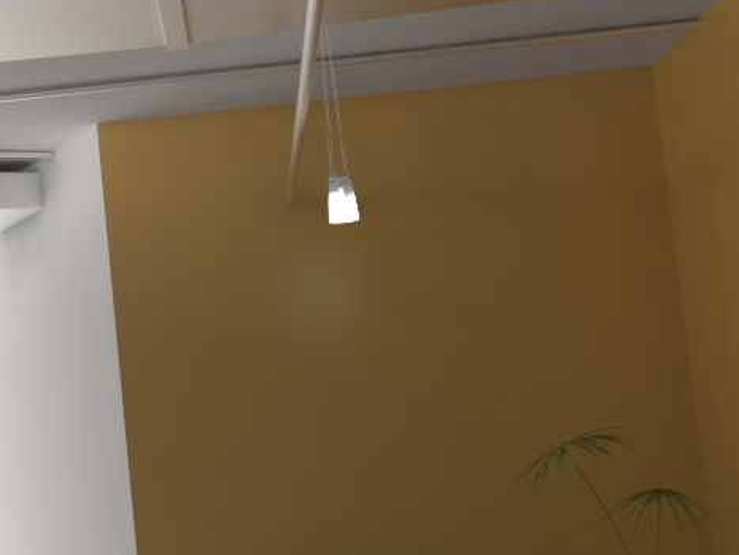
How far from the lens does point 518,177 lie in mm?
10391

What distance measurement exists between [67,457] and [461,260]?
11.2ft

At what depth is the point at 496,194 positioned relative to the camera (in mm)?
10358

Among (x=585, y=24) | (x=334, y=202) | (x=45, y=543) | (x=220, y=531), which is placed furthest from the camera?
(x=45, y=543)

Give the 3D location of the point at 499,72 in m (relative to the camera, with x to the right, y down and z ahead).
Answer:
(0.90, -1.44, 10.21)

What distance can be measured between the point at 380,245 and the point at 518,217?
1011 millimetres

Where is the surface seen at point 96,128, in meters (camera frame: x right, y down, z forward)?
(-1.99, -1.09, 10.20)

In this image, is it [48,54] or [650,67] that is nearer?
[48,54]

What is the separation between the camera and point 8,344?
38.8 feet

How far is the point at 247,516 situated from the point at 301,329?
1.38 metres

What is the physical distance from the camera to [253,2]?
640 cm

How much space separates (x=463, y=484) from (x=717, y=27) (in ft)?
11.4

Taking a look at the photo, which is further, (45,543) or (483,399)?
(45,543)

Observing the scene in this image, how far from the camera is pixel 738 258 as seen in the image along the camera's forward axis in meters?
9.16

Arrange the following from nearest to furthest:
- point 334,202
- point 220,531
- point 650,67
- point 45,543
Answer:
point 334,202 < point 220,531 < point 650,67 < point 45,543

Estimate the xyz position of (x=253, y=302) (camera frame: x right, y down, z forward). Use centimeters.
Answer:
(-83, 18, 1012)

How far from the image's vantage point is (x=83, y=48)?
265 inches

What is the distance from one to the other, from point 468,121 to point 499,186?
526 mm

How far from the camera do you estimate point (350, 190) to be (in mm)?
8109

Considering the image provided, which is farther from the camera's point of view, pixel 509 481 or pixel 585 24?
pixel 509 481

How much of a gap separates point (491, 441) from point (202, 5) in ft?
15.7

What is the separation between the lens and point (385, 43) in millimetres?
9107

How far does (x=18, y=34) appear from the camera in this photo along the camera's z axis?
639cm
